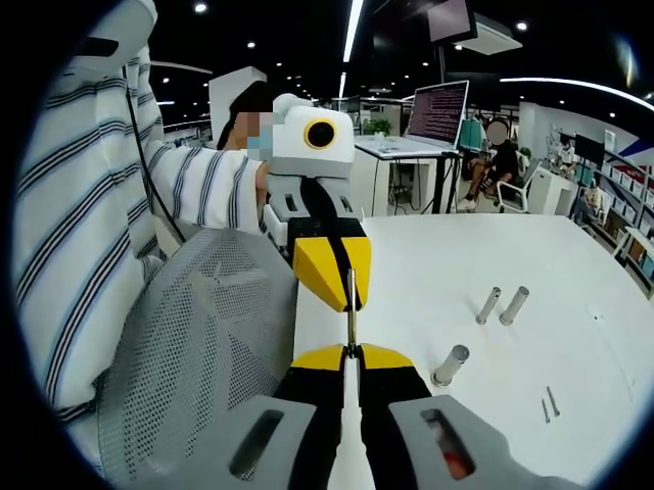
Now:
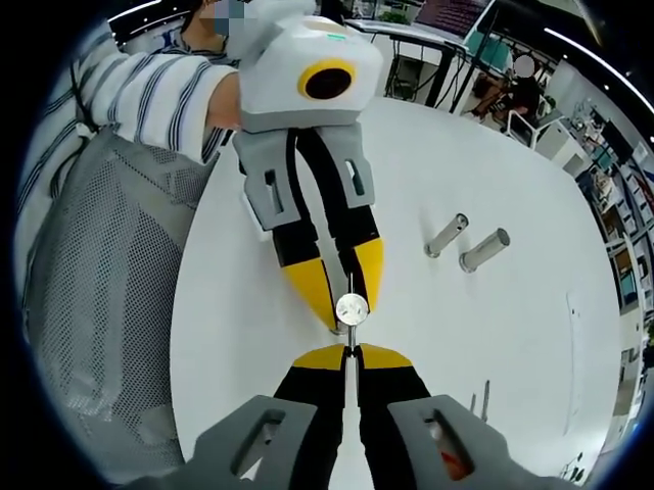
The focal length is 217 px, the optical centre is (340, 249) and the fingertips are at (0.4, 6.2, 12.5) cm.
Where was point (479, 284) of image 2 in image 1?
[519, 332]
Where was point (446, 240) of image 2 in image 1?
[489, 308]
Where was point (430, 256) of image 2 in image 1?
[480, 324]
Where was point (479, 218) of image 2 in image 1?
[506, 283]
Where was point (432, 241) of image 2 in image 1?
[480, 312]
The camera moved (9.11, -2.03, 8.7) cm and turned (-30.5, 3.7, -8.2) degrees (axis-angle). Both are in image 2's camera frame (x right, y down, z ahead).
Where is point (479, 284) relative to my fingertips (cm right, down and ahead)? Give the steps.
Same point in image 1: (519, 332)
Lens distortion: too large to triangulate
Depth: about 20.3 cm
Right of the camera: about 15.4 cm
Down from the camera: about 3.9 cm
From the fingertips = (right, down, depth) - fingertips = (15.4, 3.9, 20.3) - (0.4, 6.2, 12.5) = (15.0, -2.3, 7.8) cm
Between the fingers? no
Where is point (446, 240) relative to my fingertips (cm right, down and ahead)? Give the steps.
Same point in image 1: (489, 308)
Lens distortion: too large to triangulate
Depth: about 18.2 cm
Right of the camera: about 9.6 cm
Down from the camera: about -0.8 cm
From the fingertips = (right, down, depth) - fingertips = (9.6, -0.8, 18.2) - (0.4, 6.2, 12.5) = (9.2, -7.0, 5.7) cm
Between the fingers? no
